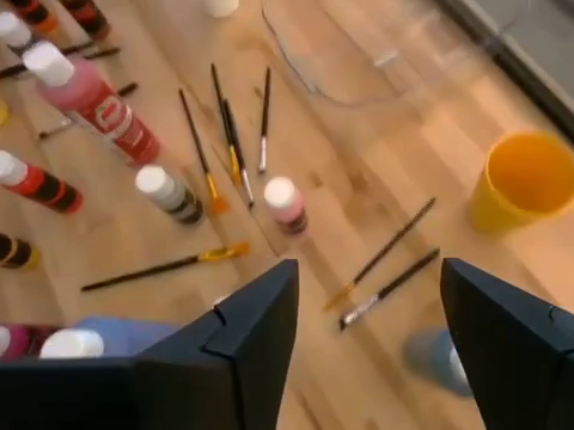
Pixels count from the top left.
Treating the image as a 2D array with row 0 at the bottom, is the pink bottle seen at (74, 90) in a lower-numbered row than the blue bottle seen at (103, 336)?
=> No
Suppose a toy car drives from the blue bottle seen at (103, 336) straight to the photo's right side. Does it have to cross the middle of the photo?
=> Yes
